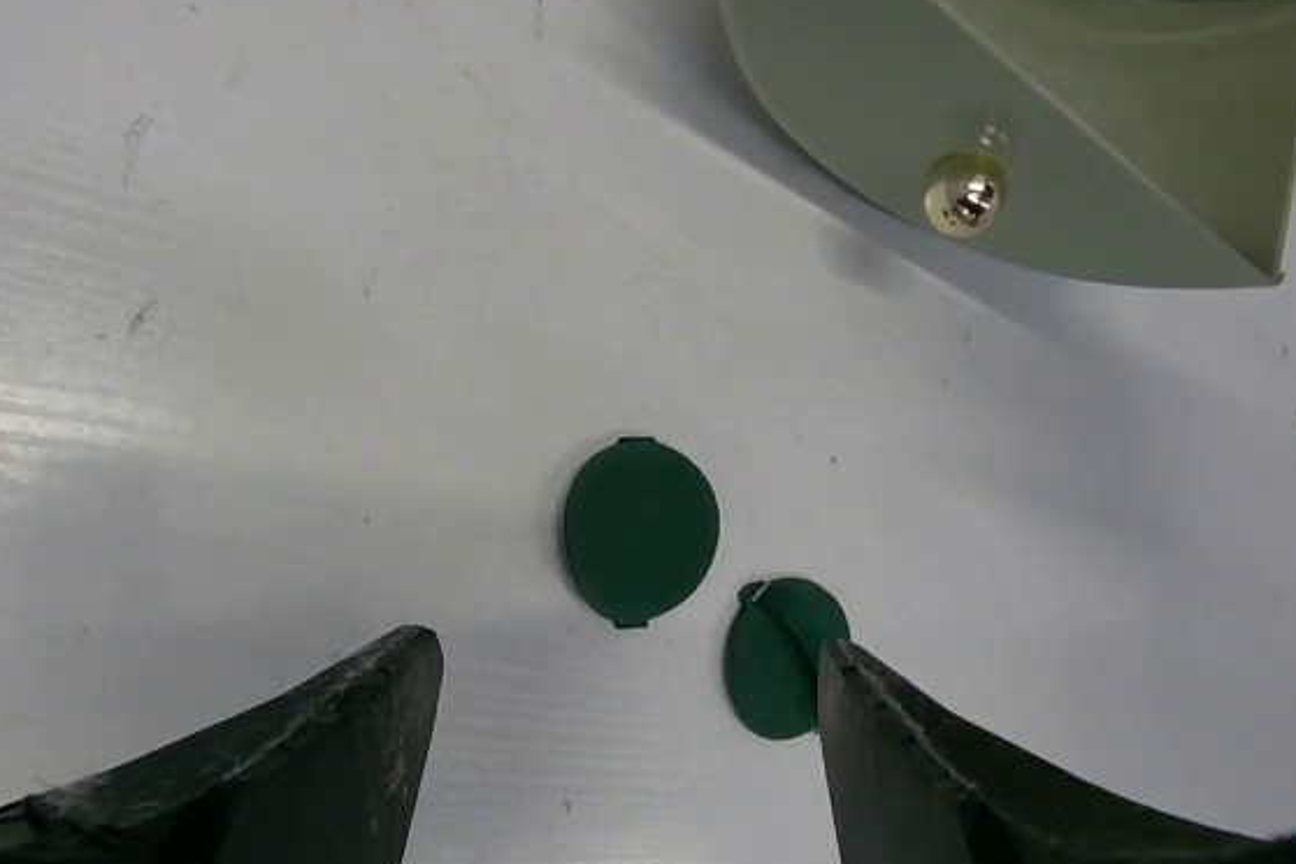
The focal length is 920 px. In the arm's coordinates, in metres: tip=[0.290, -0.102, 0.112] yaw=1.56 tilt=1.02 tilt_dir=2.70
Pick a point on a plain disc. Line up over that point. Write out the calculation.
Plain disc: at (642, 530)
Going straight down, the gripper lands at: (415, 617)
Gap right in the picture ≈ 0.064 m
Gap up in the picture ≈ 0.024 m
Picture right, in the arm's axes = (cos(yaw), sin(yaw)) = (cos(1.56), sin(1.56)) = (0.011, 1.000)
Picture up, in the arm's axes = (-sin(yaw), cos(yaw)) = (-1.000, 0.011)
Move = gap right × picture right + gap up × picture up = 0.064 × (0.011, 1.000) + 0.024 × (-1.000, 0.011) = (-0.023, 0.064) m
New position = tip + move = (0.290, -0.102) + (-0.023, 0.064) = (0.267, -0.038) m
Length of the move = √((-0.023)² + 0.064²) = 0.068 m
Lined up already (within 0.02 m)? 0.068 ≥ 0.02, so no
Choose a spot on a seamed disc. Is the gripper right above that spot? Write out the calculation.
Seamed disc: at (781, 663)
Going straight down, the gripper lands at: (415, 617)
Gap right in the picture ≈ 0.118 m
Gap up in the picture ≈ -0.018 m
Picture right, in the arm's axes = (cos(yaw), sin(yaw)) = (cos(1.56), sin(1.56)) = (0.011, 1.000)
Picture up, in the arm's axes = (-sin(yaw), cos(yaw)) = (-1.000, 0.011)
Move = gap right × picture right + gap up × picture up = 0.118 × (0.011, 1.000) + (-0.018) × (-1.000, 0.011) = (0.019, 0.118) m
New position = tip + move = (0.290, -0.102) + (0.019, 0.118) = (0.309, 0.016) m
Length of the move = √(0.019² + 0.118²) = 0.120 m
Lined up (within 0.02 m)? 0.120 ≥ 0.02, so no
